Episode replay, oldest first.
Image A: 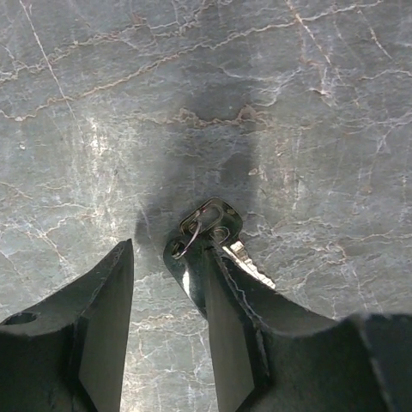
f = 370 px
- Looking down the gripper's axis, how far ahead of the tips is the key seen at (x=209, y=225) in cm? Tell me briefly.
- 0.9 cm or so.
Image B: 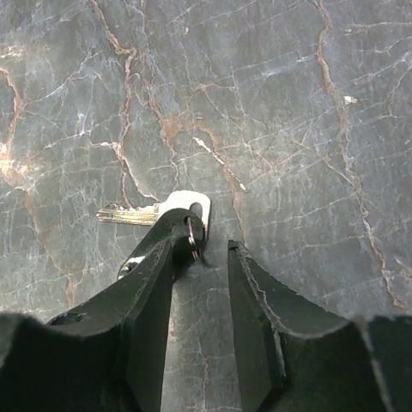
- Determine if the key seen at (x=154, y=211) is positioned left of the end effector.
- Yes.
